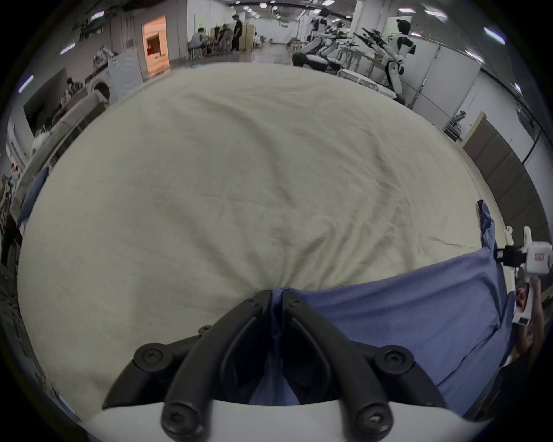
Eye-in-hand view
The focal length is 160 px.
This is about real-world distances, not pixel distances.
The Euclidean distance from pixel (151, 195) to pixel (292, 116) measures 0.201 metres.
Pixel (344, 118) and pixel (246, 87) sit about 0.205 metres from each other.
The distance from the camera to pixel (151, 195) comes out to 0.118 metres.
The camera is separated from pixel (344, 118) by 0.225 metres.
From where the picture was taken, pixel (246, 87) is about 0.258 metres away.
